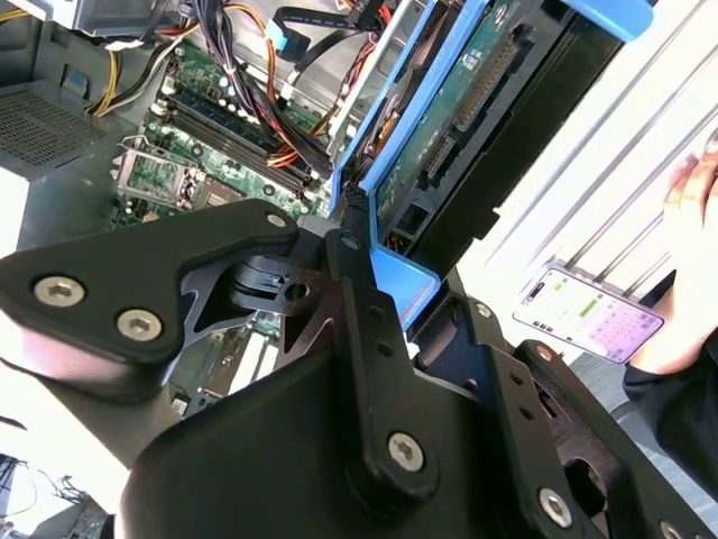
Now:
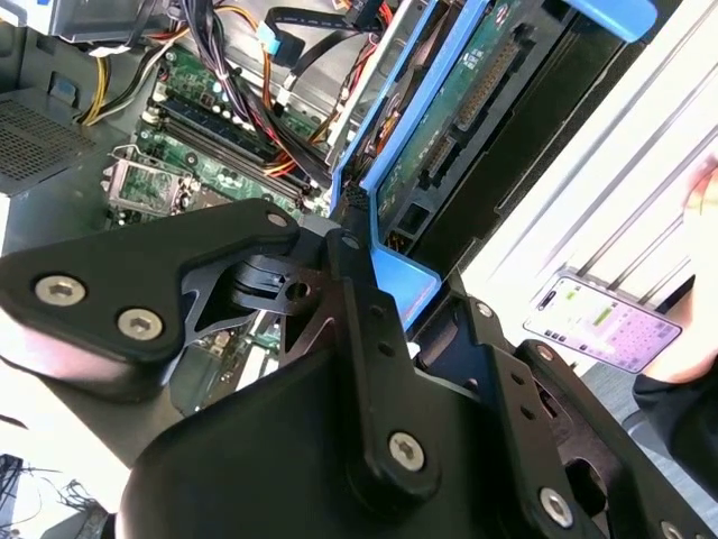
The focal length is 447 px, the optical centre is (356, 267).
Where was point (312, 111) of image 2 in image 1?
[313, 106]
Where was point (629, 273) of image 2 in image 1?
[615, 266]
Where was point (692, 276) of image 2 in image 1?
[673, 271]
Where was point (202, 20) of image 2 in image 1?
[212, 17]
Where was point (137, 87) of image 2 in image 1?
[146, 80]
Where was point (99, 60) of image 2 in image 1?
[112, 53]
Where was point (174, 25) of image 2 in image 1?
[184, 21]
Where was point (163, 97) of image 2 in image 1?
[171, 90]
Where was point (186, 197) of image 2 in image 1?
[191, 186]
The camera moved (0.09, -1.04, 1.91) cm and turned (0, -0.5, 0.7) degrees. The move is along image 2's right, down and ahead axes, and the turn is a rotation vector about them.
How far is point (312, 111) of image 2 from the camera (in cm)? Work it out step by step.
Same point in image 1: (313, 106)
Lens distortion: small
Without the rotation = (313, 106) rotated by (0, 0.5, -0.7) degrees = (315, 107)
Parallax in y = 107 − 111 = -4 px, too small to triangulate
Estimated depth ≈ 38.1 cm
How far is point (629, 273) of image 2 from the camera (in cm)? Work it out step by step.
Same point in image 1: (615, 266)
Lens distortion: small
Without the rotation = (615, 266) rotated by (0, 0.5, -0.7) degrees = (620, 263)
Parallax in y = 263 − 273 = -10 px
Pixels from centre = 263 − 267 = -4 px
Depth = (focal length × move down − pixels from centre × move ahead) ÷ parallax = (447 × (-1.04) − (-4) × 1.91) ÷ (-10) = (-464.88 − (-7.64)) ÷ (-10) = -457.24 ÷ (-10) = 45.7 cm
